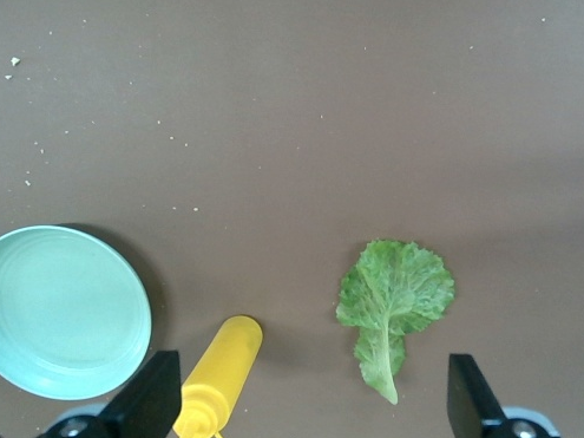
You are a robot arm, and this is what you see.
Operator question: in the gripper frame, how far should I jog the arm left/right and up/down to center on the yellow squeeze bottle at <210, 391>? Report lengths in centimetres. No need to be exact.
10 cm to the left; 12 cm down
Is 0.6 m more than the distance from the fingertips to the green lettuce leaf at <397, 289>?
Yes
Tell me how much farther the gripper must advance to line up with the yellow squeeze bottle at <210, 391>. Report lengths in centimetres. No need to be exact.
19 cm
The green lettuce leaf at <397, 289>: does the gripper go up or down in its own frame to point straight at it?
Down
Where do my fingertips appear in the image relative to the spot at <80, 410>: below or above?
Above
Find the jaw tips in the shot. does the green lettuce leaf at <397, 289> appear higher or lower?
Higher
